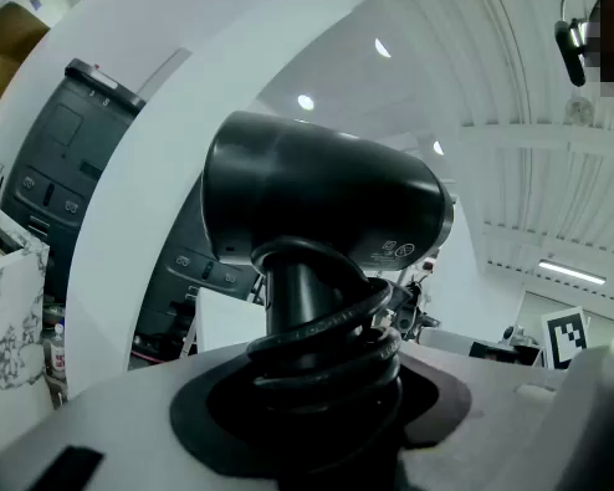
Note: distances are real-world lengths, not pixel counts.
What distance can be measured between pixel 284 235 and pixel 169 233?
0.82 metres

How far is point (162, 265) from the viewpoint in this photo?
0.69 meters

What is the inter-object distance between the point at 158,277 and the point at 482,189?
10.789ft

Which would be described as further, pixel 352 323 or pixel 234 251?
pixel 234 251

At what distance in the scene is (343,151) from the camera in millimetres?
87

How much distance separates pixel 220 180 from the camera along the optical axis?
7.6 centimetres

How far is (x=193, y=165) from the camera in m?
0.59

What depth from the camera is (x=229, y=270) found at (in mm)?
873

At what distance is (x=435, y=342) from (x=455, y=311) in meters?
5.18

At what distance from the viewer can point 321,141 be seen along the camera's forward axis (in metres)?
0.09

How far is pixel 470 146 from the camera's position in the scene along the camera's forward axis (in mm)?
1452

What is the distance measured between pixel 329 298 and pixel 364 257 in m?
0.03

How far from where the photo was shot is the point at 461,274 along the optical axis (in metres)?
3.83

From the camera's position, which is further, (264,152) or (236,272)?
(236,272)

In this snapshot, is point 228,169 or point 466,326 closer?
point 228,169

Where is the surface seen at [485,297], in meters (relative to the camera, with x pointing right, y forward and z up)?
(4.254, 3.304, -1.297)

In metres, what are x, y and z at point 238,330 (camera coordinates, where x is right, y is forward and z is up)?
(-0.246, 0.618, -0.298)
